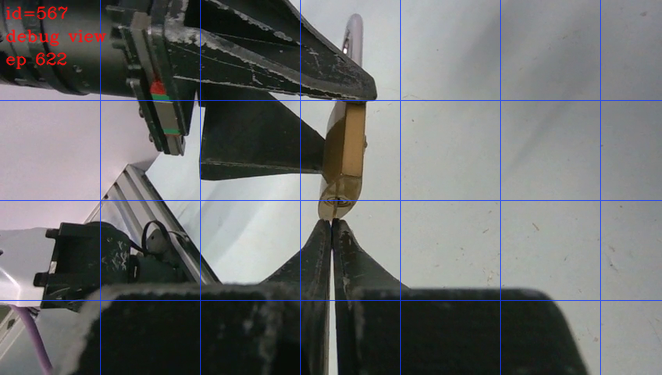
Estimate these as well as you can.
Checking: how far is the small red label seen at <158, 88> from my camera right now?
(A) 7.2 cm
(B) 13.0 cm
B
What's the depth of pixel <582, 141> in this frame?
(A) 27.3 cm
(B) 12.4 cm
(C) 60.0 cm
A
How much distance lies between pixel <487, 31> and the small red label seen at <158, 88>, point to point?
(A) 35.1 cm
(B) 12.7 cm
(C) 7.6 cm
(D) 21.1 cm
A
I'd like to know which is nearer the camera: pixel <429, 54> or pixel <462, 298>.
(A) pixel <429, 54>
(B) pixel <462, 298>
B
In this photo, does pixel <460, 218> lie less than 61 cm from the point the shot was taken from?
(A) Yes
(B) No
A
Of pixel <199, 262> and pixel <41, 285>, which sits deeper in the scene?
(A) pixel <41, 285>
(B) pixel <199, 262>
B
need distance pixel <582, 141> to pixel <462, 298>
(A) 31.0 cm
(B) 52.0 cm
A
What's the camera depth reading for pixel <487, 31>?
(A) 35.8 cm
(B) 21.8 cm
A
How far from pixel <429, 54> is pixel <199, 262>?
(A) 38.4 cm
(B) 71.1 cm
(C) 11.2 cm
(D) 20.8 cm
A
